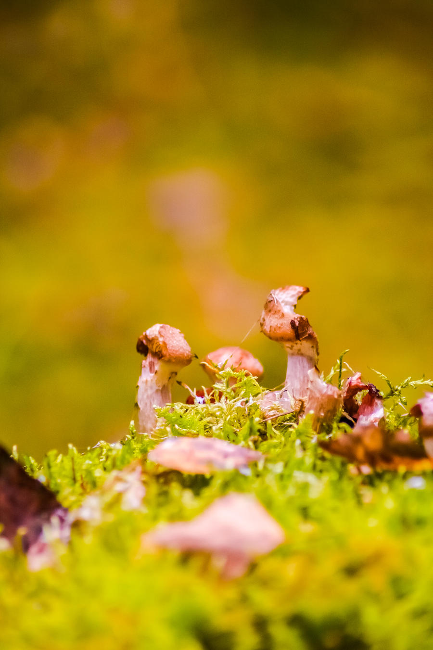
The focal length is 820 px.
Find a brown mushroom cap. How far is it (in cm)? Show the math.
Pixel: (287, 318)
Endpoints: (273, 289), (301, 353)
Span in the image = sqrt((301 - 273)**2 + (353 - 289)**2) = 70 px
Physical span ~ 2.6 cm
Depth = focal length * physical span / span in the image = 820 * 2.6 / 70 = 30.5 cm
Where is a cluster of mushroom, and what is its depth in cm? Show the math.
Pixel: (275, 328)
Endpoints: (142, 371), (316, 359)
Span in the image = sqrt((316 - 142)**2 + (371 - 359)**2) = 174 px
Physical span ~ 6.7 cm
Depth = focal length * physical span / span in the image = 820 * 6.7 / 174 = 31.6 cm
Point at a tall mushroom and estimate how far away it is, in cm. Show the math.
Pixel: (298, 356)
Endpoints: (277, 288), (318, 426)
Span in the image = sqrt((318 - 277)**2 + (426 - 288)**2) = 144 px
Physical span ~ 5.4 cm
Depth = focal length * physical span / span in the image = 820 * 5.4 / 144 = 30.8 cm
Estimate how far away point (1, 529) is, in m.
0.213
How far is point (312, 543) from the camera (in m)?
0.198
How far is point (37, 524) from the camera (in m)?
0.215
